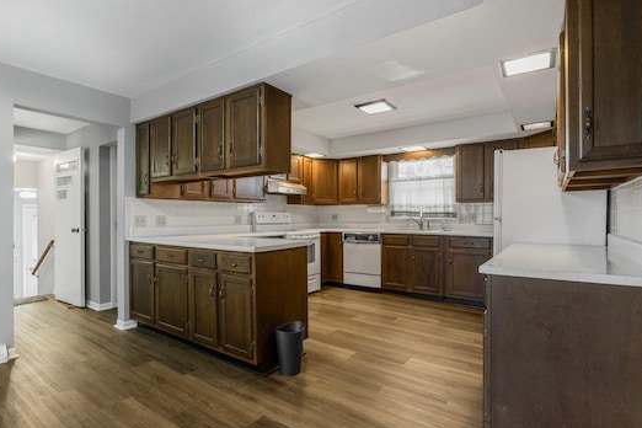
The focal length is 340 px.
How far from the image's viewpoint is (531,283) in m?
1.42

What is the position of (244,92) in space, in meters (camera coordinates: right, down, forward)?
(-0.62, -0.97, 2.77)

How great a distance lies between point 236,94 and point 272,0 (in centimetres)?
90

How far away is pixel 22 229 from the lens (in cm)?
741

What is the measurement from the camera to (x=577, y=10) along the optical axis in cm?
151

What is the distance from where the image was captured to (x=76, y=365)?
2.58m

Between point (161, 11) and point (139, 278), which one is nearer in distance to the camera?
point (161, 11)

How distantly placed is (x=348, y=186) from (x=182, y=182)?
9.43 ft

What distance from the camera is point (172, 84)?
3284mm

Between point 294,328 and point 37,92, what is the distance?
3.03 m

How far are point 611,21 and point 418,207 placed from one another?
4.03 meters

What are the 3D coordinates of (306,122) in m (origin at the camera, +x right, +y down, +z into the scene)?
(-0.20, -1.24, 4.69)

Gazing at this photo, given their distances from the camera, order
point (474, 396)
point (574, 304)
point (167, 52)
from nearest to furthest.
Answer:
1. point (574, 304)
2. point (474, 396)
3. point (167, 52)

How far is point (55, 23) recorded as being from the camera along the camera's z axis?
2312 millimetres

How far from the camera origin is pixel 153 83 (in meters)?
3.34

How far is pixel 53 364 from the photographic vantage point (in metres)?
2.59

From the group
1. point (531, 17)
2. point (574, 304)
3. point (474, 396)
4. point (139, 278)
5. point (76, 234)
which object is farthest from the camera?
point (76, 234)

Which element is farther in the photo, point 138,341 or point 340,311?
point 340,311

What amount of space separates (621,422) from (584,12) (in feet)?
5.35

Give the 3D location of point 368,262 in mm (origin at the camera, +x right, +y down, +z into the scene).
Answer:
(710, 740, 5151)

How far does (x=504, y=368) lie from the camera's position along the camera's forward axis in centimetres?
146

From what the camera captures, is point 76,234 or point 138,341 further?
point 76,234

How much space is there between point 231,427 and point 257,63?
2.40 meters
